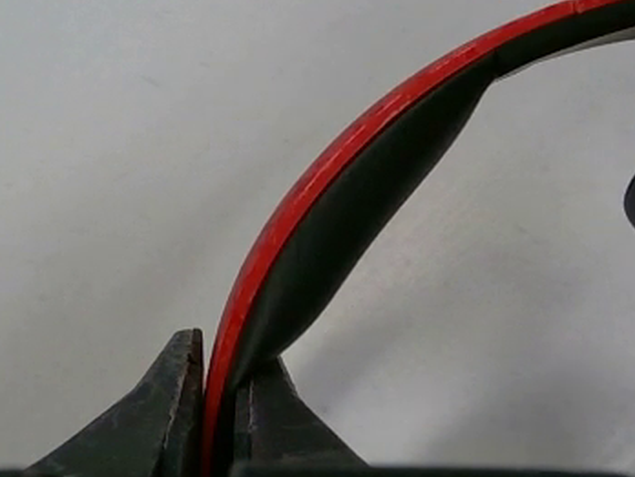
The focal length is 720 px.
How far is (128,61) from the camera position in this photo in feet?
1.103

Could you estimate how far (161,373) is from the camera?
117mm

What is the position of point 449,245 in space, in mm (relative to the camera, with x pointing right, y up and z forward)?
(56, -3, 315)

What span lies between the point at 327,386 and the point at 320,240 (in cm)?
18.9

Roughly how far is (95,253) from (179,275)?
0.039 m

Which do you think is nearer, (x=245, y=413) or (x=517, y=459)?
(x=245, y=413)

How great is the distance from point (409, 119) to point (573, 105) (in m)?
0.239

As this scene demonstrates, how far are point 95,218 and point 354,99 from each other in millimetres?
129

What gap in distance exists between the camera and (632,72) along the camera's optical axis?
33.9 centimetres

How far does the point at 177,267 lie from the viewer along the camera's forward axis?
0.310m

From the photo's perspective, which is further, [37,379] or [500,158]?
[500,158]

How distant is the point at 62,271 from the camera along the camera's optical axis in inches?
12.14

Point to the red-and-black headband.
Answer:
[396, 139]

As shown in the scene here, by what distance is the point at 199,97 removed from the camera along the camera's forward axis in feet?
1.088

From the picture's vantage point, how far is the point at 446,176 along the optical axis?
324 mm

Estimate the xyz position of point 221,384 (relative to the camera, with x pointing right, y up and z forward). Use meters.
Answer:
(-0.015, -0.024, 0.114)

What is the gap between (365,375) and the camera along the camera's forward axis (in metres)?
0.300

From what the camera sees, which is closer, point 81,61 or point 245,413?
point 245,413
